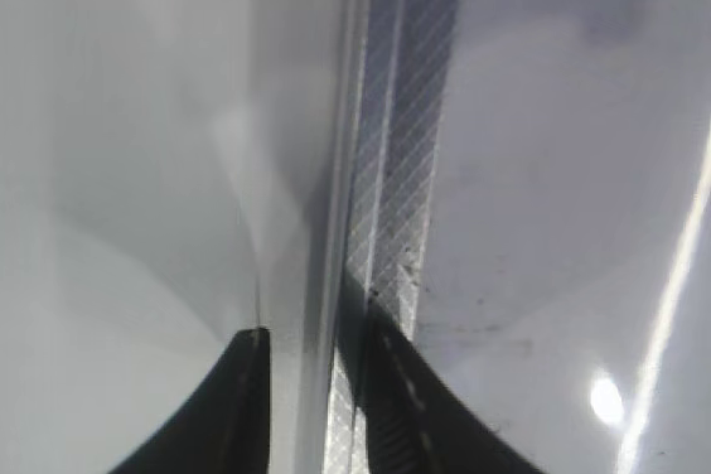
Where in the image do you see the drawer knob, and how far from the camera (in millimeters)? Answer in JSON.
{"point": null, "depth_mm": null}

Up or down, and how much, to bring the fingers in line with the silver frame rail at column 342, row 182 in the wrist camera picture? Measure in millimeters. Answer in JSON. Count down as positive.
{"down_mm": -39}

